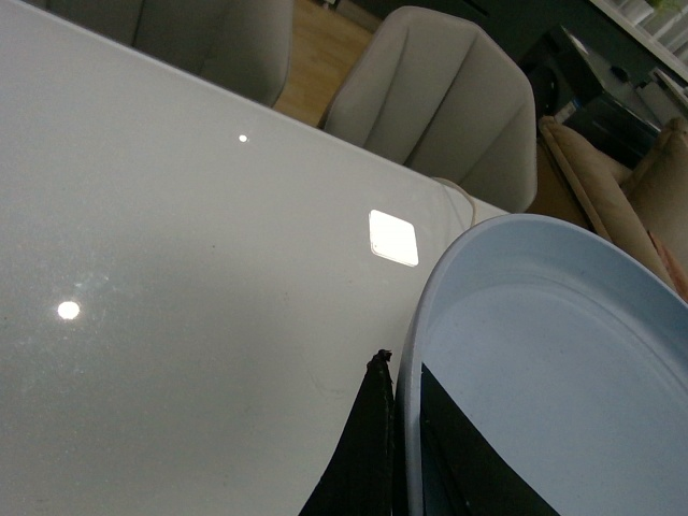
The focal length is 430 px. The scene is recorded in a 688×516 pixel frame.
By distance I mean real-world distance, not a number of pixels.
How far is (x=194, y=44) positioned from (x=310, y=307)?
50.7 centimetres

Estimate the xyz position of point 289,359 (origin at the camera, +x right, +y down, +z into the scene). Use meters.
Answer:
(-0.052, 0.091, 0.405)

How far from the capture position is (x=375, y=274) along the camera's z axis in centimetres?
53.0

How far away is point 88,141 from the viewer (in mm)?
431

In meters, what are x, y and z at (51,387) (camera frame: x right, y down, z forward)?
(-0.204, 0.086, 0.295)

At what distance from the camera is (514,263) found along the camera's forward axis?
0.153 m

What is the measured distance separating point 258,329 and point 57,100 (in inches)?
12.53

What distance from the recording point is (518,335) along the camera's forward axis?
0.152 m

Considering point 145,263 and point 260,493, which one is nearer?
point 260,493

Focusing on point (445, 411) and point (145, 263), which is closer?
point (445, 411)

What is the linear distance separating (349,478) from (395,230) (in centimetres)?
54.9

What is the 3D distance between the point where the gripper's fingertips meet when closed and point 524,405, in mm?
66

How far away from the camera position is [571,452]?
137 millimetres

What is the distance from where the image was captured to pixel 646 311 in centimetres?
17.6

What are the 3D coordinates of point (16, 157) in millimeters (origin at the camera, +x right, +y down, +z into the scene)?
(-295, -95, 382)

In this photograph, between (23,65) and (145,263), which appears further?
(23,65)

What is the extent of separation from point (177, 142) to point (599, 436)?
0.487 meters

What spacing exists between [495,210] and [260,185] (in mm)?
462

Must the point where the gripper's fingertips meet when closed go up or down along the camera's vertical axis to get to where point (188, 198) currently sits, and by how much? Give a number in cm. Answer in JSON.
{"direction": "up", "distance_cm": 9.0}

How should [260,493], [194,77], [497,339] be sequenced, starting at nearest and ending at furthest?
[497,339] < [260,493] < [194,77]

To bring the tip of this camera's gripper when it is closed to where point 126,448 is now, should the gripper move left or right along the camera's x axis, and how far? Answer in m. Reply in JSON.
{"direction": "left", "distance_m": 0.163}

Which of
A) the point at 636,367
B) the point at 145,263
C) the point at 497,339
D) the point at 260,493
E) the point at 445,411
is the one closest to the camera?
the point at 445,411

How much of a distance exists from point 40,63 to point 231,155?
8.53 inches

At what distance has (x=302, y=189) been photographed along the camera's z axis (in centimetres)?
55.3

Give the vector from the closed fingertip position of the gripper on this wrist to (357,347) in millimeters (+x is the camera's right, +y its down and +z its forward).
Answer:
(5, 68, 353)

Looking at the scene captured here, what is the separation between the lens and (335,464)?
6.4cm

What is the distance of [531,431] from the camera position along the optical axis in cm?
13.3
